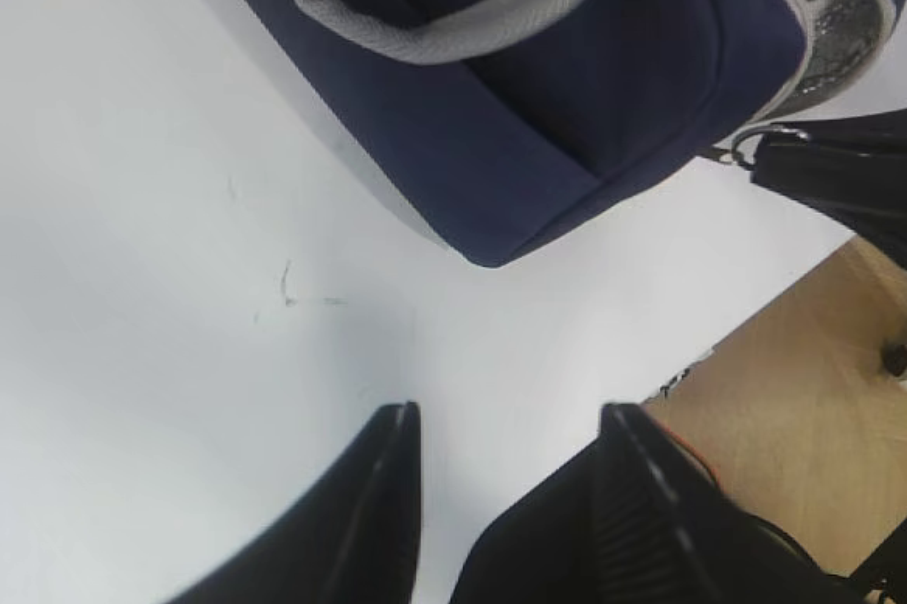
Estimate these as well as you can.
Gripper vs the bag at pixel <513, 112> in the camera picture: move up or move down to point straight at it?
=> Head up to aim at the bag at pixel <513, 112>.
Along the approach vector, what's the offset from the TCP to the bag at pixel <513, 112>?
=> That'd be 0.147 meters.
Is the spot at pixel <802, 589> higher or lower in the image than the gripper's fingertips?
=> In the image, the spot at pixel <802, 589> appears lower than the gripper's fingertips.
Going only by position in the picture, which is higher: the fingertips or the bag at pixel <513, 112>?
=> In the picture, the bag at pixel <513, 112> appears higher than the fingertips.
